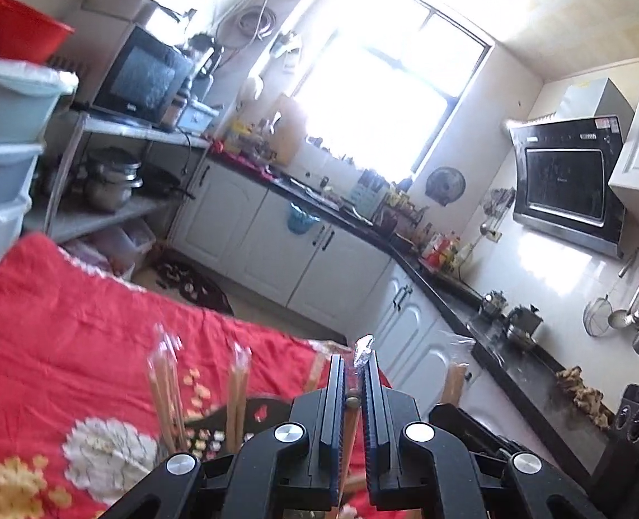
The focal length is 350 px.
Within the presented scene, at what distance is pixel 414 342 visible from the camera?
1.323 m

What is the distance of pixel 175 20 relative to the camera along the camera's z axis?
0.825 meters

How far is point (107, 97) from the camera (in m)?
0.766

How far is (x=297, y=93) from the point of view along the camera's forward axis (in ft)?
7.896

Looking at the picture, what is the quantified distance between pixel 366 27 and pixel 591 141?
198.6 cm

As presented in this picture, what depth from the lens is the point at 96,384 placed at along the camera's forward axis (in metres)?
0.343

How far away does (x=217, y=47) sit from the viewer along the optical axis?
1256 millimetres

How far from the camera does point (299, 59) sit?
7.365ft

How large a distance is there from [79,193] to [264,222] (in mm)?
1084

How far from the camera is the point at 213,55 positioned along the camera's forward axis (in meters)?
1.274

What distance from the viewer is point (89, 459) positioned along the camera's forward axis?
0.813 feet

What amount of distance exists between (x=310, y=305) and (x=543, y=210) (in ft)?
4.862

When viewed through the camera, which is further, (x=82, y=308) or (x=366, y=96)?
(x=366, y=96)

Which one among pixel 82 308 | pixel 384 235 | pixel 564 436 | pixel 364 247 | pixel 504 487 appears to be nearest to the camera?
pixel 504 487

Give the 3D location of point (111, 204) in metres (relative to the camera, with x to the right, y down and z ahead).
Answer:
(-0.799, -0.224, 1.143)

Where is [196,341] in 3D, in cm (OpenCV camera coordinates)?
(-20.9, 13.3, 54.4)

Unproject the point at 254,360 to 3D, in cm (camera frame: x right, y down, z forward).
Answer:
(-11.6, 17.6, 58.3)

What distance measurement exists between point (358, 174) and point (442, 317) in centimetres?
153.3

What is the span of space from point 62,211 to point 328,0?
2403 mm

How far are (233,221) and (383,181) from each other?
1149 mm

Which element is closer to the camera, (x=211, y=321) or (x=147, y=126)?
(x=211, y=321)

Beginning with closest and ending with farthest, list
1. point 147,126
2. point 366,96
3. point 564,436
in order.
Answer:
point 564,436 → point 147,126 → point 366,96

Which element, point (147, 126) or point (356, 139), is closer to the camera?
point (147, 126)
